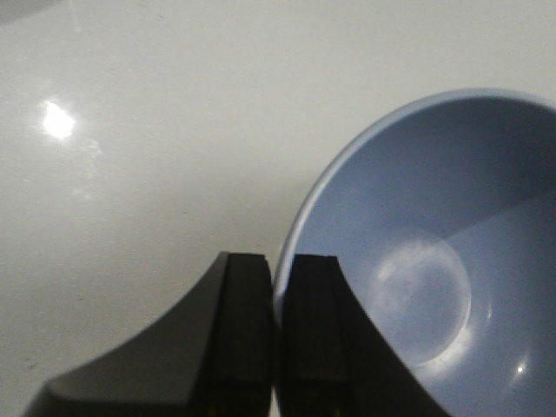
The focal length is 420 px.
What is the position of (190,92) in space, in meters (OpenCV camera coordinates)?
(-0.061, -0.067, 0.295)

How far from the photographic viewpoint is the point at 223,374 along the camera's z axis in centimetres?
7.4

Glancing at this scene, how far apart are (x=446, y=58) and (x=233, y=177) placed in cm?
18.7

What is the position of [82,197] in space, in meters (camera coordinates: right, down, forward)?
(-0.123, 0.005, 0.269)

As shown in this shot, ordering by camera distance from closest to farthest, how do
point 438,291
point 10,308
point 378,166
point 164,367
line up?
point 164,367
point 378,166
point 438,291
point 10,308

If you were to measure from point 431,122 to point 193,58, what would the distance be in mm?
212

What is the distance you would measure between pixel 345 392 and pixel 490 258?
0.391 feet

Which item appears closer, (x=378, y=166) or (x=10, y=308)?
(x=378, y=166)

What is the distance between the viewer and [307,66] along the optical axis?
31.1 cm

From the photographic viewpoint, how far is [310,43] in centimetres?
31.6

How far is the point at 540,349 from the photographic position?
16.0cm

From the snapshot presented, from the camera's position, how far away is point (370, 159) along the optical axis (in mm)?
140

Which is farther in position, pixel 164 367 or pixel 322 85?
pixel 322 85

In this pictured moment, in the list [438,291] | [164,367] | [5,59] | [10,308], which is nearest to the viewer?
[164,367]

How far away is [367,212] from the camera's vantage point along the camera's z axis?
15.5cm

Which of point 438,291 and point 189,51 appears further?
point 189,51

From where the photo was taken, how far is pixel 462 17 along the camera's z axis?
337 millimetres

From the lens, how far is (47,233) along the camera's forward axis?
0.857 ft

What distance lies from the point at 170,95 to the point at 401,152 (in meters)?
0.20

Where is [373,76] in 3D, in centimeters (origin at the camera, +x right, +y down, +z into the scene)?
(7.0, -8.3, 31.5)

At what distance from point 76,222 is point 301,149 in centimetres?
15.1

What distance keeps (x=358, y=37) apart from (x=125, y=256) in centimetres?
22.6

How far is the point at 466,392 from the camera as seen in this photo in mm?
159
